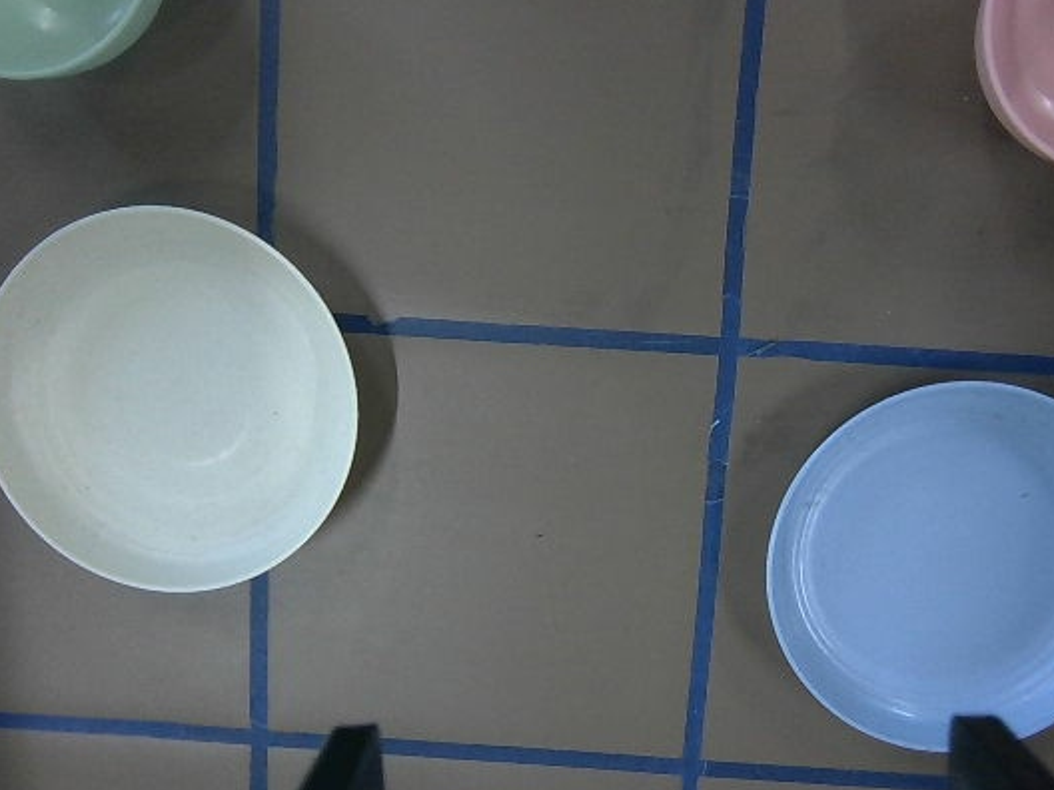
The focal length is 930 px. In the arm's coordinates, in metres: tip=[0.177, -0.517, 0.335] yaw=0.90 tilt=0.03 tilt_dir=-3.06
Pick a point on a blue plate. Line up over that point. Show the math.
Blue plate: pixel (961, 547)
Going straight down, the gripper lands at: (629, 457)
Error right in the image ≈ 0.179 m
Error up in the image ≈ -0.052 m
Image right, in the arm's axes = (cos(yaw), sin(yaw)) = (cos(0.90), sin(0.90)) = (0.622, 0.783)
Image up, in the arm's axes = (-sin(yaw), cos(yaw)) = (-0.783, 0.622)
Move = error right × image right + error up × image up = 0.179 × (0.622, 0.783) + (-0.052) × (-0.783, 0.622) = (0.152, 0.108) m
New position = tip + move = (0.177, -0.517) + (0.152, 0.108) = (0.329, -0.409) m
Distance to move = √(0.152² + 0.108²) = 0.186 m
Lined up to begin with (within 0.02 m)? 0.186 ≥ 0.02, so no
